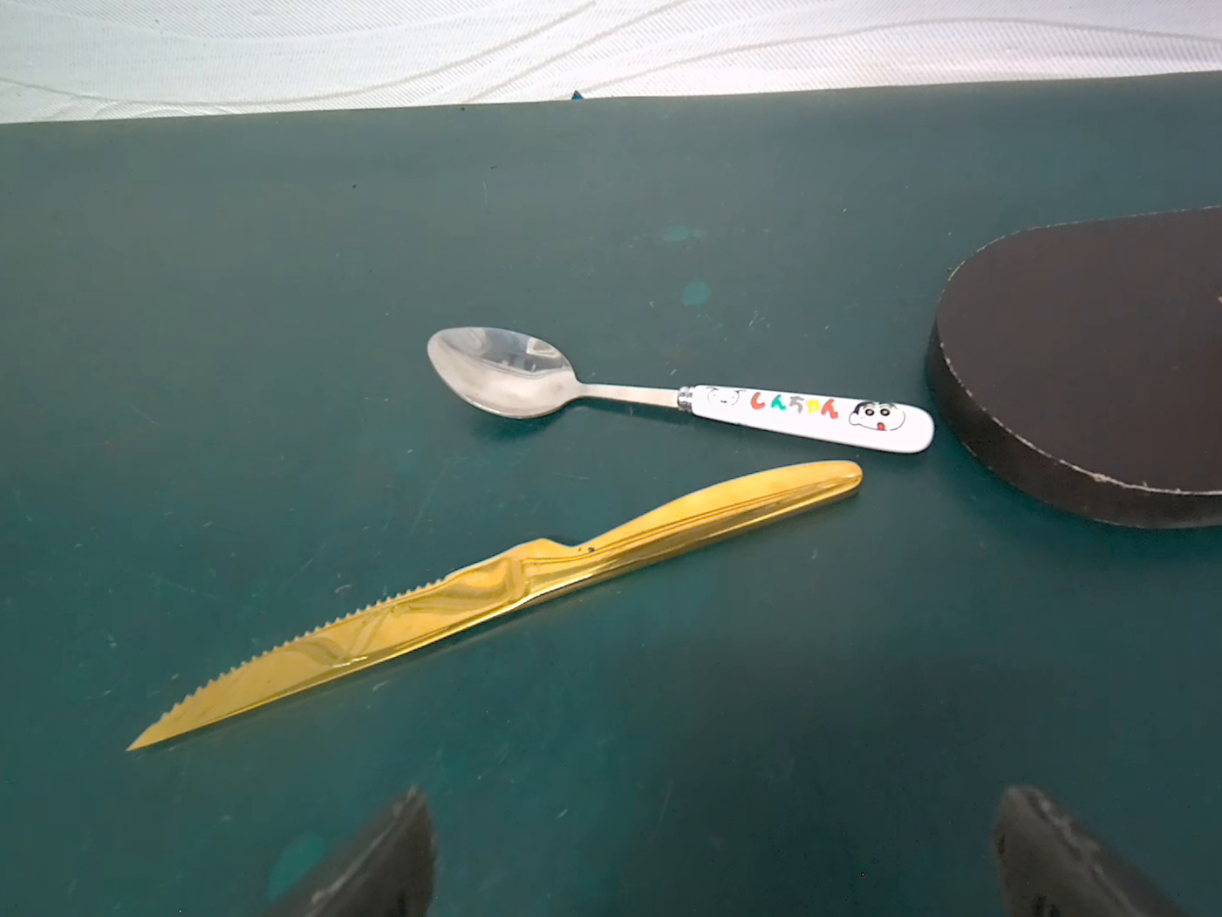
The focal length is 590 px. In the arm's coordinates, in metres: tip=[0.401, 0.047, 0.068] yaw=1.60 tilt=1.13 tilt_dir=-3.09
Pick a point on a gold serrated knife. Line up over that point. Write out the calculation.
Gold serrated knife: at (488, 591)
Where the gripper would land: (705, 892)
Offset right in the picture ≈ -0.070 m
Offset up in the picture ≈ 0.078 m
Picture right, in the arm's axes = (cos(yaw), sin(yaw)) = (cos(1.60), sin(1.60)) = (-0.029, 1.000)
Picture up, in the arm's axes = (-sin(yaw), cos(yaw)) = (-1.000, -0.029)
Move = offset right × picture right + offset up × picture up = -0.070 × (-0.029, 1.000) + 0.078 × (-1.000, -0.029) = (-0.076, -0.072) m
Goal = tip + move = (0.401, 0.047) + (-0.076, -0.072) = (0.325, -0.025) m
Distance to move = √((-0.076)² + (-0.072)²) = 0.105 m
Lined up already (within 0.02 m)? 0.105 ≥ 0.02, so no
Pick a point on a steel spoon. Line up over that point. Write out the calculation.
Steel spoon: at (500, 375)
Where the gripper would land: (705, 892)
Offset right in the picture ≈ -0.078 m
Offset up in the picture ≈ 0.160 m
Picture right, in the arm's axes = (cos(yaw), sin(yaw)) = (cos(1.60), sin(1.60)) = (-0.029, 1.000)
Picture up, in the arm's axes = (-sin(yaw), cos(yaw)) = (-1.000, -0.029)
Move = offset right × picture right + offset up × picture up = -0.078 × (-0.029, 1.000) + 0.160 × (-1.000, -0.029) = (-0.158, -0.083) m
Goal = tip + move = (0.401, 0.047) + (-0.158, -0.083) = (0.243, -0.036) m
Distance to move = √((-0.158)² + (-0.083)²) = 0.178 m
Lined up already (within 0.02 m)? 0.178 ≥ 0.02, so no
